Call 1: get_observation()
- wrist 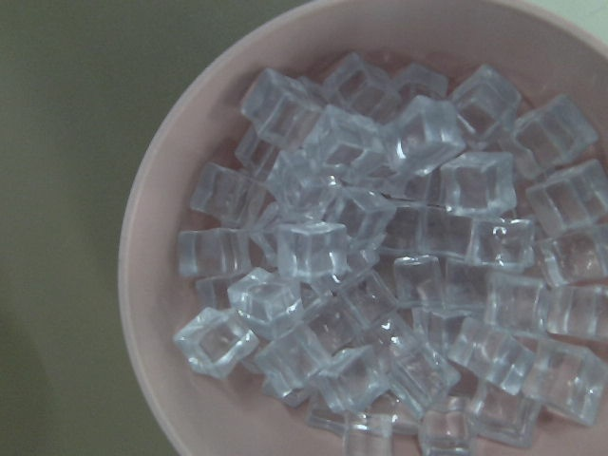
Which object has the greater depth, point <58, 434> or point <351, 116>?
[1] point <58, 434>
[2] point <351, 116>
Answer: 1
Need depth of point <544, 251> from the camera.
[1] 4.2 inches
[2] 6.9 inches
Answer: 2
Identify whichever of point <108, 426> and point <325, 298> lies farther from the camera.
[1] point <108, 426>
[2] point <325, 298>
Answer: 1
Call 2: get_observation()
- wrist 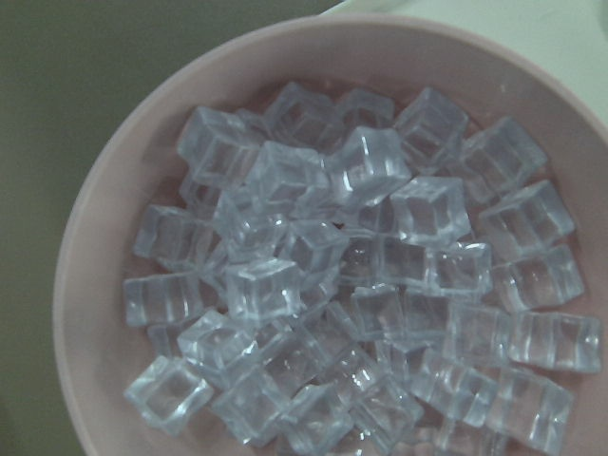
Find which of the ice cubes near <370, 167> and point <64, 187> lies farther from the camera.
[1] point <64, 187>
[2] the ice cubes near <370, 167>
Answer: 1
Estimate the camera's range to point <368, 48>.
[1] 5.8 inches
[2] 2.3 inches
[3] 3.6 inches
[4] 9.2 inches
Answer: 1
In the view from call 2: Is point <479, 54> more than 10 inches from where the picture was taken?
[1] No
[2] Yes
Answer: 1
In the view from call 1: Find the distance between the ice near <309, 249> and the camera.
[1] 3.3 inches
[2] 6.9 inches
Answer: 2
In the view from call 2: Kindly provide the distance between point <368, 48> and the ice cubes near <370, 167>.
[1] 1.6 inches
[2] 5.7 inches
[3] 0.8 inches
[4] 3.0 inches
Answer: 1
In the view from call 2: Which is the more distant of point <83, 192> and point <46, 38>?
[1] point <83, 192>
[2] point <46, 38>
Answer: 2
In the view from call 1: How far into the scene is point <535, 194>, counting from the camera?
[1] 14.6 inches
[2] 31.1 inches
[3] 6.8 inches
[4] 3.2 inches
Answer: 3
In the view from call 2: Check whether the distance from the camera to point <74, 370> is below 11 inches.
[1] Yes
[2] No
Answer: 1
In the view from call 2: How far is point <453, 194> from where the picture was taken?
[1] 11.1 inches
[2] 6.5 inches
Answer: 2
